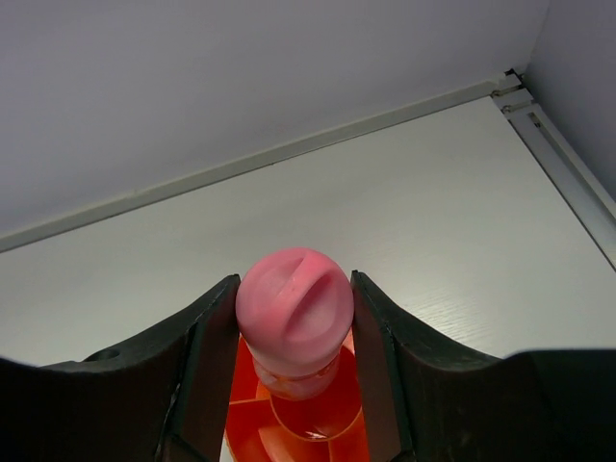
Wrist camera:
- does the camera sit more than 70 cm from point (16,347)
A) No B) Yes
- A) No
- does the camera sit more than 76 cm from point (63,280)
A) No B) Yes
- A) No
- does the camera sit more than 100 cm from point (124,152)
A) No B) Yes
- A) No
